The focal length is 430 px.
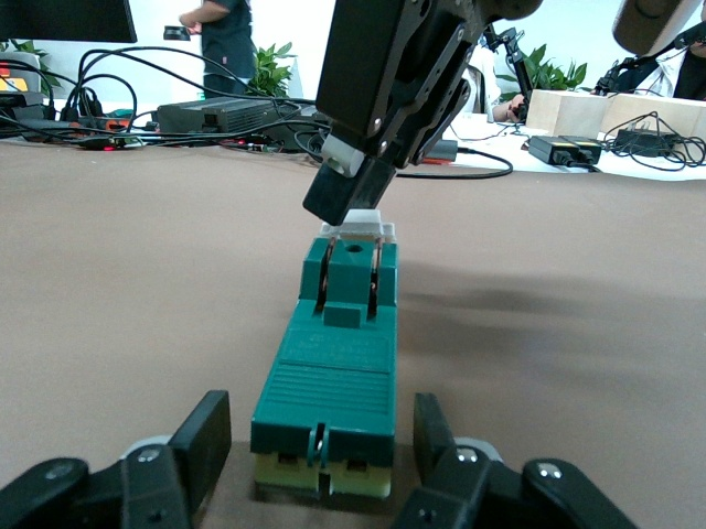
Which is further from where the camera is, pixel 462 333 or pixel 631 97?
pixel 631 97

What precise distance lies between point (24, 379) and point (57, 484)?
0.108 meters

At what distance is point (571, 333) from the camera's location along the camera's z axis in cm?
22.7

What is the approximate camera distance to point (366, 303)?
18.2 cm

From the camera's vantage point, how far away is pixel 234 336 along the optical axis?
214 millimetres

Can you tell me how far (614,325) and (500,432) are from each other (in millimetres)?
118

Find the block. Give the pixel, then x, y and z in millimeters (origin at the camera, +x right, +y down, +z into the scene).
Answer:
[330,380], at (-9, 37, 143)

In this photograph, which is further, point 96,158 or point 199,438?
point 96,158

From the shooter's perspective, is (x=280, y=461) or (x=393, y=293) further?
(x=393, y=293)

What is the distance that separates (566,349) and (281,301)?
0.154 m

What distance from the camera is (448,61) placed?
0.633ft

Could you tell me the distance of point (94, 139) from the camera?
617 mm

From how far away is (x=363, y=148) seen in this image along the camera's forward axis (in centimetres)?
18.7

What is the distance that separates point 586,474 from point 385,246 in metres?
0.117

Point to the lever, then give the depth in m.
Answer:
[360, 229], 0.215 m

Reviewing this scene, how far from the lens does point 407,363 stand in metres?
0.200

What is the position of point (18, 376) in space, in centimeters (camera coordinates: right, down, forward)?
(-14.5, 4.6, 18.2)

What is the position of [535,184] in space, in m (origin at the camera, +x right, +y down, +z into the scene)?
(0.219, -0.104, 0.519)

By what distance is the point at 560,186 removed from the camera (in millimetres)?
513
